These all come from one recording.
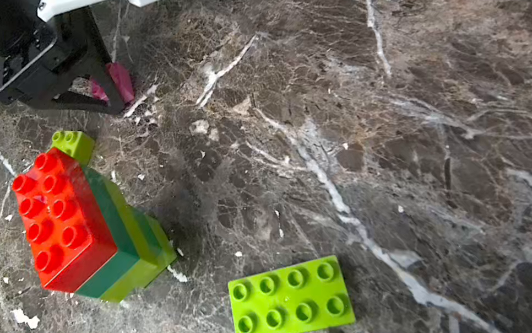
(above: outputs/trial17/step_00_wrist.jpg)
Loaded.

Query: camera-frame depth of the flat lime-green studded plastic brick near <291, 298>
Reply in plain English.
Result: About 21.2 cm.
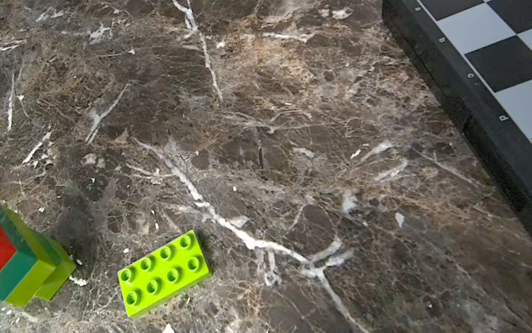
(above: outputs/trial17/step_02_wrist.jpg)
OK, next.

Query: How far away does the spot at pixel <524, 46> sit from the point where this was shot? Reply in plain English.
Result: Roughly 26.2 cm from the viewpoint.
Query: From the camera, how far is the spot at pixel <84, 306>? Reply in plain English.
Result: It's roughly 26.3 cm from the lens.
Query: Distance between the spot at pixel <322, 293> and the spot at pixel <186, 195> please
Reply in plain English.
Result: I'd say 11.7 cm.
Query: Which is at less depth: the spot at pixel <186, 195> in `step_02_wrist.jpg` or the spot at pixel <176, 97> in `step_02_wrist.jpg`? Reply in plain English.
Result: Looks like the spot at pixel <186, 195> in `step_02_wrist.jpg`.
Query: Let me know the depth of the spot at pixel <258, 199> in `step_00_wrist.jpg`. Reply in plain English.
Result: Estimated at 24.8 cm.
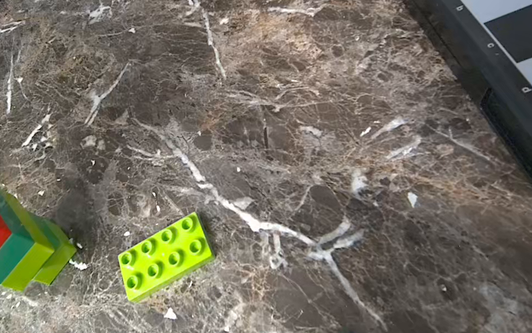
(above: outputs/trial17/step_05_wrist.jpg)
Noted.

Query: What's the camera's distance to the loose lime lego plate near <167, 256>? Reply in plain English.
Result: 24.7 cm or so.
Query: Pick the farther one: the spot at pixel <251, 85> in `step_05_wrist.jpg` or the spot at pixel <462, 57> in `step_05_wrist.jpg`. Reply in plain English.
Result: Farther: the spot at pixel <251, 85> in `step_05_wrist.jpg`
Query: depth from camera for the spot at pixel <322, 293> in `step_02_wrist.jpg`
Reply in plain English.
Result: I'd say 24.6 cm.
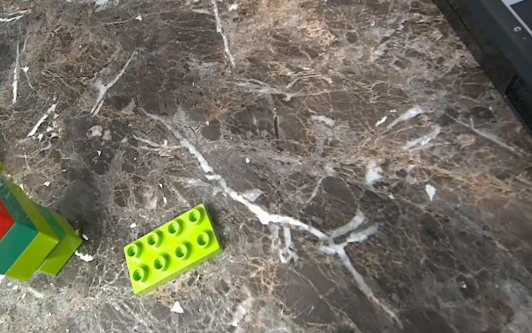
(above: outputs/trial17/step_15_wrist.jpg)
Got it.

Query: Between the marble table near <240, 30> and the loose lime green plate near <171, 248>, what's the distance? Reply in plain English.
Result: 17.9 cm or so.
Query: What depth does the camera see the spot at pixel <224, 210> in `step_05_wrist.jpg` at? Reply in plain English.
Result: It's 26.3 cm away.
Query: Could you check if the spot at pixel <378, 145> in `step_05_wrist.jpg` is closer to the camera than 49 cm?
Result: yes
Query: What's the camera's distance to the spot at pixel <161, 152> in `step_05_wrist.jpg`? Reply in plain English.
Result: Depth: 29.2 cm.
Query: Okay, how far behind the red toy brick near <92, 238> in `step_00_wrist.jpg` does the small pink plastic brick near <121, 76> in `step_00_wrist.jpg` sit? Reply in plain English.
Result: Estimated 15.0 cm.
